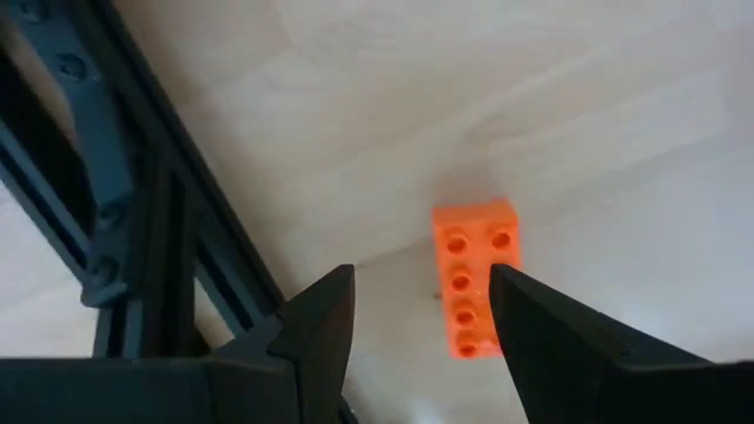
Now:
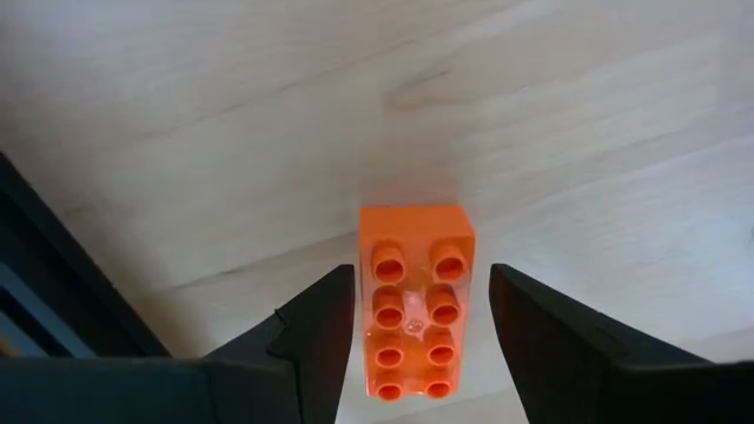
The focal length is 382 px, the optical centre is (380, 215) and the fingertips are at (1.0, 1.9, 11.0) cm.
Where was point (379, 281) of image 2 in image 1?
[450, 256]
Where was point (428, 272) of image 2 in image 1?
[486, 246]
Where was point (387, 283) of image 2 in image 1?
[456, 257]
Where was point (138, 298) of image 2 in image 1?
[288, 288]
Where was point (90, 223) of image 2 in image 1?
[265, 232]
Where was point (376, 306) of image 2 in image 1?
[451, 275]
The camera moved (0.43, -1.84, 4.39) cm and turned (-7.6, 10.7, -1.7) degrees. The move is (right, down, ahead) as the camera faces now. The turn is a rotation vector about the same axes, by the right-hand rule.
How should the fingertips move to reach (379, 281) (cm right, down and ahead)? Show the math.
In image 1: (450, 256)
Lens distortion: small
Corrected for the turn = (450, 256) rotated by (7.6, -10.7, 1.7) degrees = (377, 206)
Shift in y = 206 - 281 = -75 px
Pixels from centre = 206 - 215 = -9 px
Depth = (focal length * move down - pixels from centre * move ahead) / shift = (382 * (-1.84) - (-9) * 4.39) / (-75) = (-702.88 - (-39.51)) / (-75) = -663.37 / (-75) = 8.8 cm
Right of the camera = (x - centre x) * depth / focal length = (379 - 380) * 8.8 / 382 = 0.0 cm
Down from the camera = (y - centre y) * depth / focal length = (281 - 215) * 8.8 / 382 = 1.5 cm
Offset = (right, down, depth) - fingertips = (0.0, 1.5, 8.8) - (1.0, 1.9, 11.0) = (-1.0, -0.4, -2.2) cm
Between the fingers? maybe
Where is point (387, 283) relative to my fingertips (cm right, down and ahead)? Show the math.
In image 1: (456, 257)
Lens distortion: small
Corrected for the turn = (456, 257) rotated by (7.6, -10.7, 1.7) degrees = (383, 207)
Shift in y = 207 - 283 = -76 px
Pixels from centre = 207 - 215 = -8 px
Depth = (focal length * move down - pixels from centre * move ahead) / shift = (382 * (-1.84) - (-8) * 4.39) / (-76) = (-702.88 - (-35.12)) / (-76) = -667.76 / (-76) = 8.8 cm
Right of the camera = (x - centre x) * depth / focal length = (387 - 380) * 8.8 / 382 = 0.2 cm
Down from the camera = (y - centre y) * depth / focal length = (283 - 215) * 8.8 / 382 = 1.6 cm
Offset = (right, down, depth) - fingertips = (0.2, 1.6, 8.8) - (1.0, 1.9, 11.0) = (-0.8, -0.3, -2.2) cm
Between the fingers? maybe
